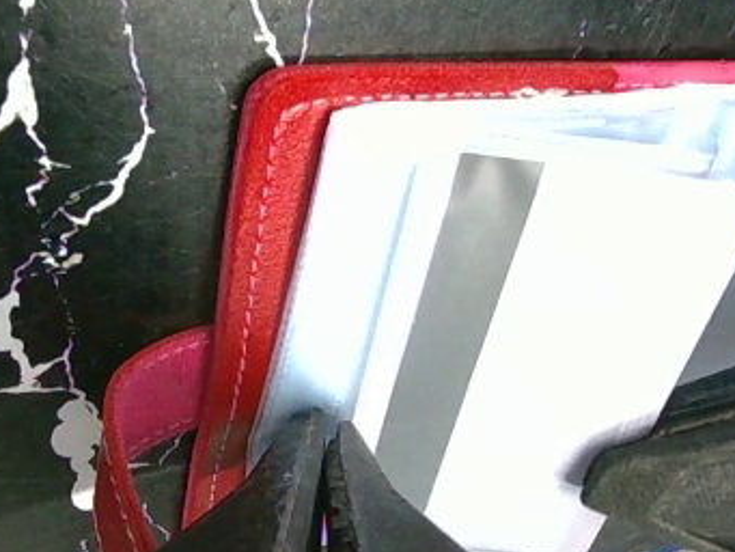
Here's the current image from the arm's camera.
**Question:** How far is point (414,233) from me, looking through this camera? Measure in centimetres. Tell me briefly.
**Answer:** 12.6 centimeters.

**Question:** How far is point (414,283) from me, looking through this camera? Measure in centimetres. Tell me briefly.
**Answer:** 13.1 centimeters.

**Question:** How far is point (175,443) from me, looking through this camera? Measure in centimetres. Tell me briefly.
**Answer:** 13.9 centimeters.

**Question:** How far is point (641,395) from me, looking through this camera? Measure in centimetres. Tell me briefly.
**Answer:** 14.7 centimeters.

